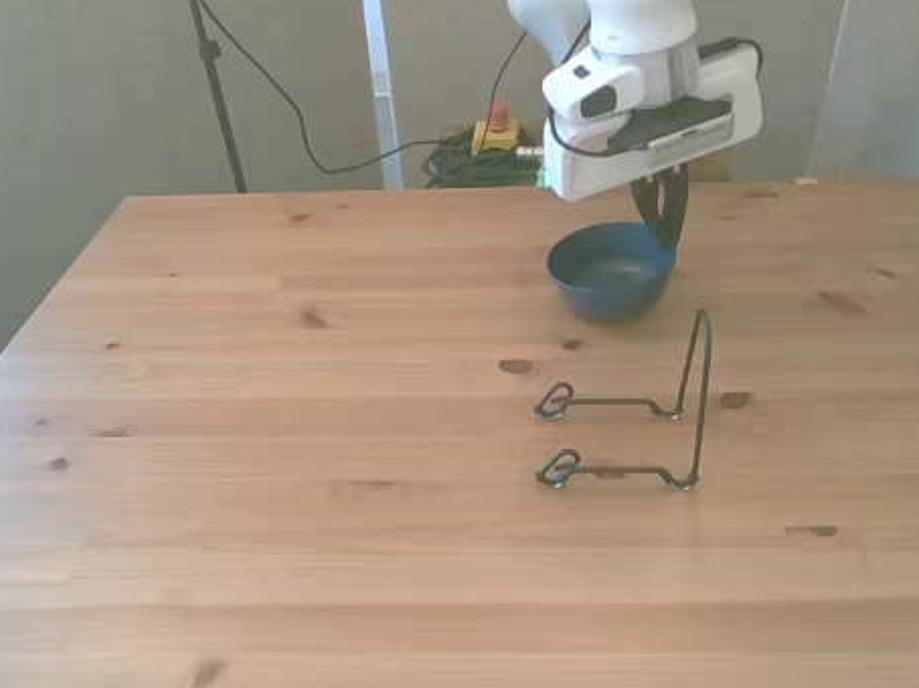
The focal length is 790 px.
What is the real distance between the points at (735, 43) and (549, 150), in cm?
18.2
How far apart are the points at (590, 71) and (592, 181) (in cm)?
9.5
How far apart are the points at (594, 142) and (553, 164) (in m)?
0.04
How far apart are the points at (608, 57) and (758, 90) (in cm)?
15.2
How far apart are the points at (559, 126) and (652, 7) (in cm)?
12.3
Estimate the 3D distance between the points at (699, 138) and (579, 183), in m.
0.11
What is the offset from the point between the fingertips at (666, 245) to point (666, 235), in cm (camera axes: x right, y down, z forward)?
-0.5, -1.0, -2.1
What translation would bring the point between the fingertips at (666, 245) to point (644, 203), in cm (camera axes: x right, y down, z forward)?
-3.1, -3.9, -4.3
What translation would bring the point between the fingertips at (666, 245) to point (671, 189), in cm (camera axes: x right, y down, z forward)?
-0.8, -5.2, -4.8
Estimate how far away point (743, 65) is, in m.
0.68
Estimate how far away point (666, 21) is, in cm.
60.7
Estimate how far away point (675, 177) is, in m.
0.72
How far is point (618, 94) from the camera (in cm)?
63.5
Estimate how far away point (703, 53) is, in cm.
67.1
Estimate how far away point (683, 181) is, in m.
0.73
